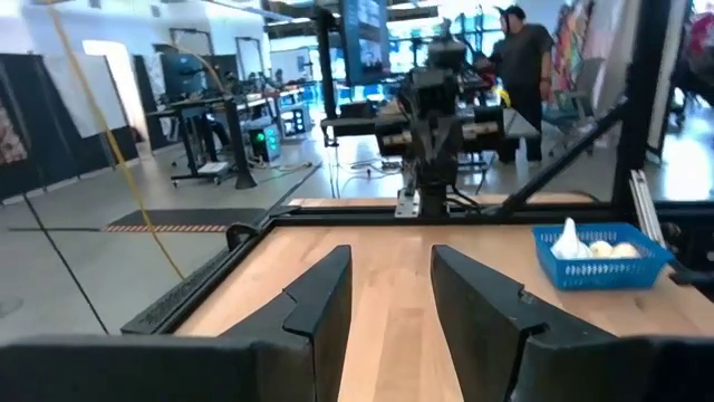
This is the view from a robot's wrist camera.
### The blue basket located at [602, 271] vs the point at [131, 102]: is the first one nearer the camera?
yes

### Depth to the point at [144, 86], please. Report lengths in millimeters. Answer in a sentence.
The camera sees the point at [144, 86] at a depth of 4681 millimeters.

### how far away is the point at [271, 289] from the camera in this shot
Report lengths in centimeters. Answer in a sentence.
The camera is separated from the point at [271, 289] by 59.3 centimeters.

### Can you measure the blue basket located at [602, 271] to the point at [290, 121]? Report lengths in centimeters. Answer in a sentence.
The point at [290, 121] lies at a distance from the blue basket located at [602, 271] of about 499.1 centimeters.

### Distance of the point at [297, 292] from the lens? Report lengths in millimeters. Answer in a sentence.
The camera sees the point at [297, 292] at a depth of 74 millimeters.

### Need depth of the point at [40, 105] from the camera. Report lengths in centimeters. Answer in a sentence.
Looking through the camera, the point at [40, 105] is about 415.6 centimeters away.

